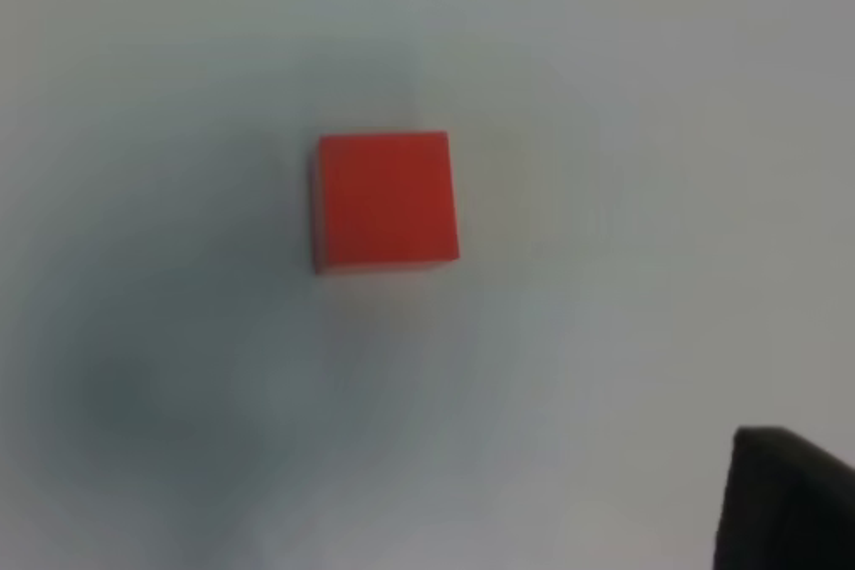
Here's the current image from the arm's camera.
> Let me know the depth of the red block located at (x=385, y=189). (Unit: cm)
Close to 30.3 centimetres.
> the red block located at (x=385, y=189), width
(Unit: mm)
Roughly 41 millimetres.
